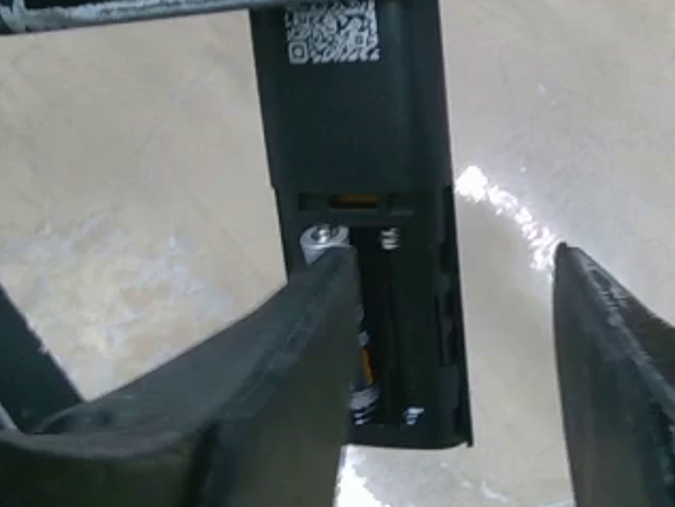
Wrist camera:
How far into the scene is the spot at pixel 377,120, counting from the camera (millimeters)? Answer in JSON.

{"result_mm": 163}

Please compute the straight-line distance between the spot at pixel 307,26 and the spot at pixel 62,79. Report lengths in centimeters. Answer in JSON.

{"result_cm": 35.6}

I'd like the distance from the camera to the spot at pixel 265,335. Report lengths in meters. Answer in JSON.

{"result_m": 0.104}

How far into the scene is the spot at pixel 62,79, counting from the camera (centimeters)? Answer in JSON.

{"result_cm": 48.2}

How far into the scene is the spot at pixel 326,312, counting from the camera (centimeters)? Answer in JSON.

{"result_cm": 11.4}

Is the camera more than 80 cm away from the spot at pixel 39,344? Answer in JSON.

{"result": false}

